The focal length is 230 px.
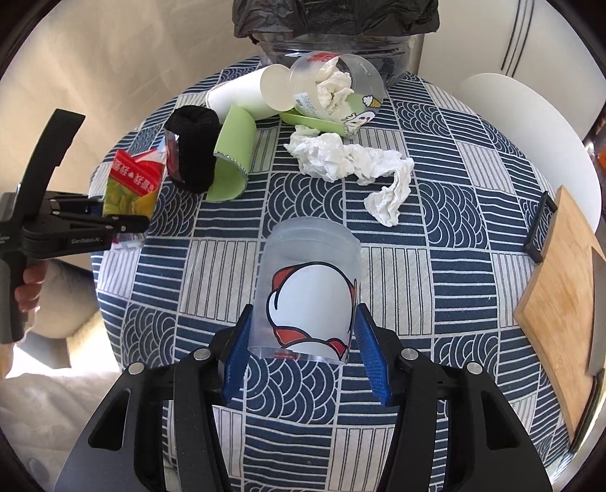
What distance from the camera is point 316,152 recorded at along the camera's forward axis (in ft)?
0.52

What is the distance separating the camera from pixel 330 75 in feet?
0.64

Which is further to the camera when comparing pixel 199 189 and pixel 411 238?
pixel 199 189

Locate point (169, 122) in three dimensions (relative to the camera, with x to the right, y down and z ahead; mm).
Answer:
(-123, -121, 168)

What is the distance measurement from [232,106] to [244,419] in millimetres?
290

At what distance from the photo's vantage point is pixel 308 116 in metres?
0.20

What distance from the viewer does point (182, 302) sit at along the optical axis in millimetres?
190

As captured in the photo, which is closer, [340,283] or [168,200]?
[340,283]

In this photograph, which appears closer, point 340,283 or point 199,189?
point 340,283

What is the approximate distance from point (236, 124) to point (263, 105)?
0.03 m

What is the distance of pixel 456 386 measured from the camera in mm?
59

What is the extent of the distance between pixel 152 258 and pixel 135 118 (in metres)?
0.51

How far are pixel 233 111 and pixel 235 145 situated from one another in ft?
0.16

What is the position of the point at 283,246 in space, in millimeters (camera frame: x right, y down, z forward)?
(-9, -2, 112)

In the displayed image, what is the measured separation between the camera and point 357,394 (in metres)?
0.15

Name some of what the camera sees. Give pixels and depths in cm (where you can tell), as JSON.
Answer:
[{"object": "frosted plastic cup", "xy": [309, 287], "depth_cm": 9.9}, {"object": "wooden board", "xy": [560, 280]}, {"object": "black-lined bin", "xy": [336, 22]}, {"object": "white paper cup", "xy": [242, 94], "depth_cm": 18.6}, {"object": "green sleeve", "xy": [231, 151], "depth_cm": 17.6}]

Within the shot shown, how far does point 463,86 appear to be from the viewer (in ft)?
0.95

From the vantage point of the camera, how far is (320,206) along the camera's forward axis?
0.21 metres
